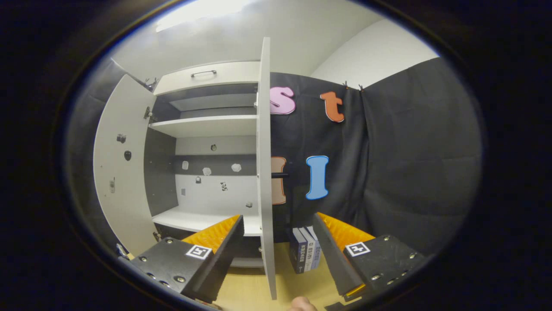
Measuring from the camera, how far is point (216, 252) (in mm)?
69

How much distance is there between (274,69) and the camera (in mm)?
1530

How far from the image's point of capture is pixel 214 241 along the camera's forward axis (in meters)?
0.085

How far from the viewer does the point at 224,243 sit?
0.276 feet

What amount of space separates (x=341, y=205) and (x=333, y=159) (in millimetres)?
354

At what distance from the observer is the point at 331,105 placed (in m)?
0.797

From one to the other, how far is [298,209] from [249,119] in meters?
0.645

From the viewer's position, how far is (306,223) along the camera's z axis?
77.1 cm

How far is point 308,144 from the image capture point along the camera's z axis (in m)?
0.772

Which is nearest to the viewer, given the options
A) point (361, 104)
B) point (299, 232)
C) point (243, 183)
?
point (299, 232)

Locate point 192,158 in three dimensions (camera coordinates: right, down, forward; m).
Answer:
(-0.443, 0.005, 0.635)

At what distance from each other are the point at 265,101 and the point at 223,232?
0.200 meters

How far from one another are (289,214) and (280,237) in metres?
0.201

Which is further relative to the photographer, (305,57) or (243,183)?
(305,57)

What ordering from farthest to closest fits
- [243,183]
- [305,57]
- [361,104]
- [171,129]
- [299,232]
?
[305,57], [361,104], [243,183], [299,232], [171,129]

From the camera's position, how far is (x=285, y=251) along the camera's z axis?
0.691m

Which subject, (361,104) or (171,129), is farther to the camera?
(361,104)

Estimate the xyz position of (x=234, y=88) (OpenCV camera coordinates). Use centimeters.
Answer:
(-16.5, -31.8, 47.0)

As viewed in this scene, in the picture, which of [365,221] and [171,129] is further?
[365,221]

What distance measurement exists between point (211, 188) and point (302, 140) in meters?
0.597

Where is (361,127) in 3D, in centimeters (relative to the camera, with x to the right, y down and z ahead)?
(57.4, -23.3, 76.0)

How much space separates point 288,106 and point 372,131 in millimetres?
590

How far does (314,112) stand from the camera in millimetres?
785
